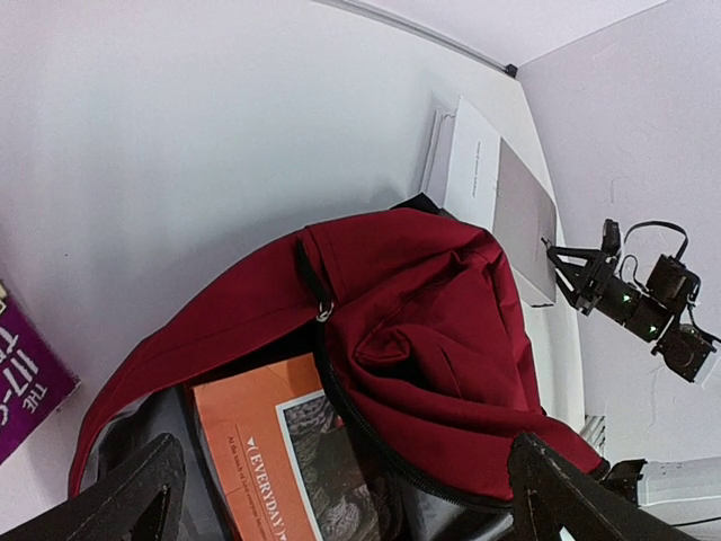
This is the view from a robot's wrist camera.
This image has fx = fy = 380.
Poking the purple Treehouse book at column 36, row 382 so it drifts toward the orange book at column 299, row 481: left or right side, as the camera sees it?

Left

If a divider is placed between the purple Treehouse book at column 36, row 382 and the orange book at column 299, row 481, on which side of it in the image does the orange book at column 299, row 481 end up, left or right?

Right

